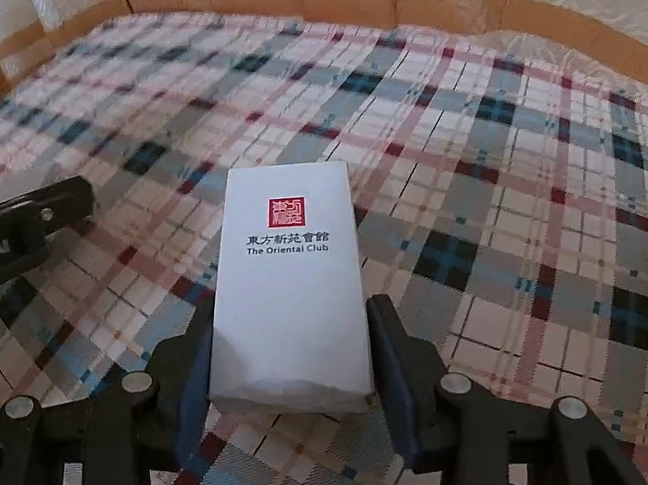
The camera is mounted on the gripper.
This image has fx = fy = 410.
The real-world width of the white box at x=289, y=300 is close to 4.0 centimetres.
From where the picture was taken, the white box at x=289, y=300 is about 10.6 centimetres away.
